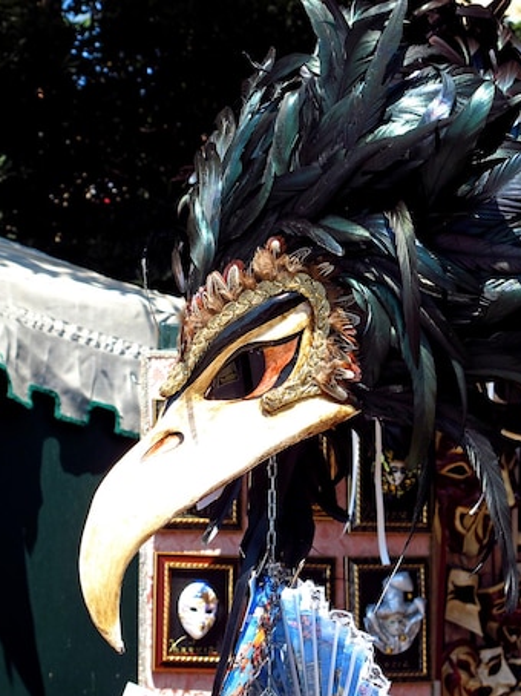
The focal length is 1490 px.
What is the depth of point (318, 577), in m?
4.820
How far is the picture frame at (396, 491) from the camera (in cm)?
485.5
